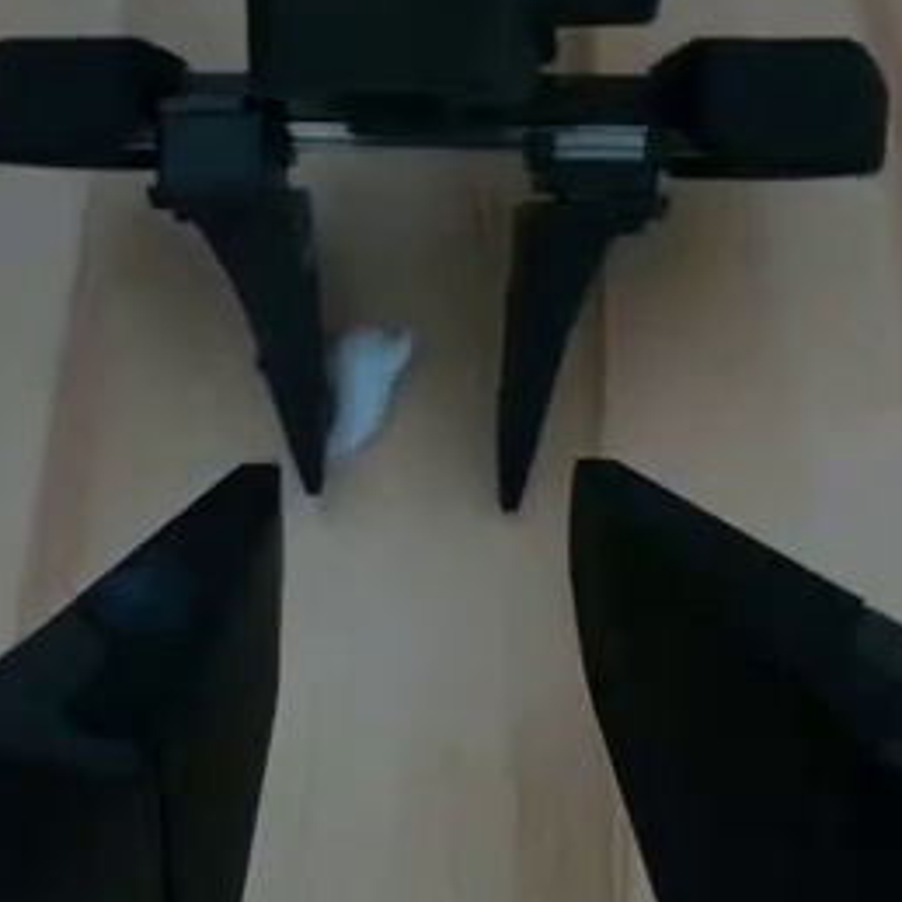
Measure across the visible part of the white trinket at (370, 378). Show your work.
Physical size: about 2.9 cm
Edges: (368, 442), (373, 327)
Size in pixels = sqrt((373 - 368)^2 + (442 - 327)^2) = 115 px
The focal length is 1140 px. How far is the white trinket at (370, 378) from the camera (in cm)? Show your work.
Distance = focal length * physical size / size in pixels = 1140 * 2.9 / 115 = 28.7 cm
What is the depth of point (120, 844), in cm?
5.4
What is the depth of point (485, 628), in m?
0.254
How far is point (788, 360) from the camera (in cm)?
26.8
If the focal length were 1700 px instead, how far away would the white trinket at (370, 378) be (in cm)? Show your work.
Distance = focal length * physical size / size in pixels = 1700 * 2.9 / 115 = 42.9 cm
